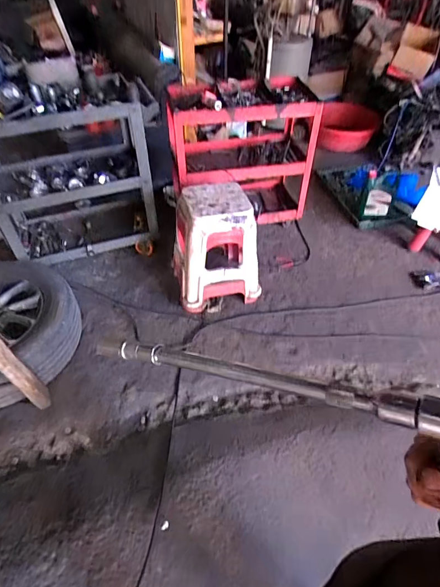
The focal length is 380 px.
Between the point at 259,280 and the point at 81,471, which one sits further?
the point at 259,280

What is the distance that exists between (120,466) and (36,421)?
1.349ft

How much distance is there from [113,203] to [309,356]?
1.37m

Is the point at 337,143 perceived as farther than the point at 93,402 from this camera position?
Yes

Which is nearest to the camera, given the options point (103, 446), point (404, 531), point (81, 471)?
point (404, 531)

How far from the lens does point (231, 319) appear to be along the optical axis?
6.268ft

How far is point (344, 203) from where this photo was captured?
266.5 cm

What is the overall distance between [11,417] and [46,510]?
456mm

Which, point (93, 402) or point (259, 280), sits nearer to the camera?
point (93, 402)

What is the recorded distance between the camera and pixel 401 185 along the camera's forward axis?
2.34 meters

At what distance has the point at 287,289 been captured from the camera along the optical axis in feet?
6.81

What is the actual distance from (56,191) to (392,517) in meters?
1.89

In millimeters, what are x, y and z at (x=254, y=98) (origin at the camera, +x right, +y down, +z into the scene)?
(168, -942, 1847)

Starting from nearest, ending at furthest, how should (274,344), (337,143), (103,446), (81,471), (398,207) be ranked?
(81,471) → (103,446) → (274,344) → (398,207) → (337,143)

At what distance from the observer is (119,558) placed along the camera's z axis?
115.3 centimetres

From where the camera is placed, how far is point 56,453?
1.48 meters

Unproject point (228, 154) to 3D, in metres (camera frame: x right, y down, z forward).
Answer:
(0.051, -0.819, 2.250)

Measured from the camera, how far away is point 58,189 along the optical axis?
5.840ft

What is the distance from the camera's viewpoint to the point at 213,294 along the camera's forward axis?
1905 millimetres

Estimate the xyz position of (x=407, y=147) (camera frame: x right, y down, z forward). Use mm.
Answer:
(1248, -970, 2542)

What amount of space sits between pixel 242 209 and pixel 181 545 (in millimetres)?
1274

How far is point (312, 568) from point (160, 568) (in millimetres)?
470

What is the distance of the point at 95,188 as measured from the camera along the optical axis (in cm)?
181.8
